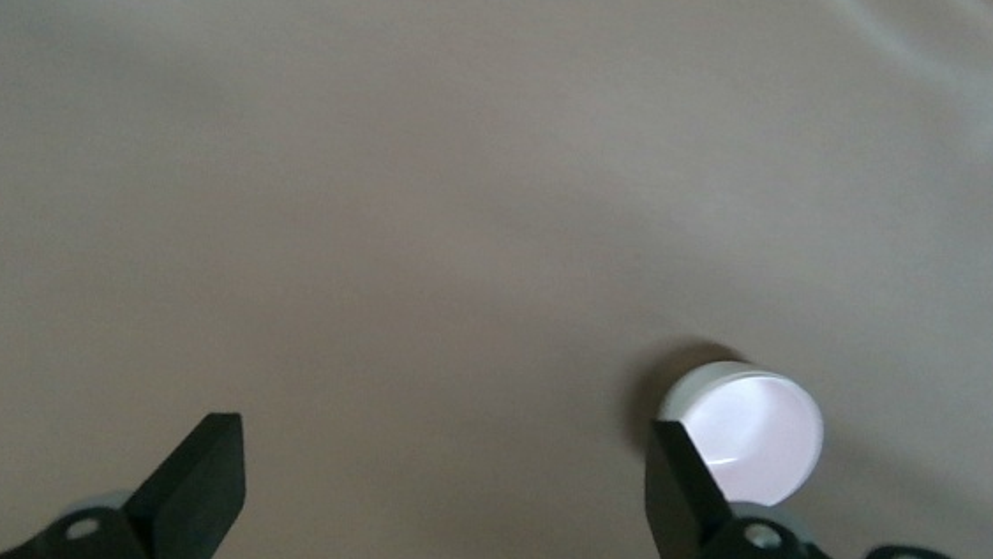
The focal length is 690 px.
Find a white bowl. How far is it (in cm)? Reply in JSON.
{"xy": [695, 392], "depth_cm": 52.4}
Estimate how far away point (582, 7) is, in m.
0.487
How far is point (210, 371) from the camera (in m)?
0.502
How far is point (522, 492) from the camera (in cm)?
55.4
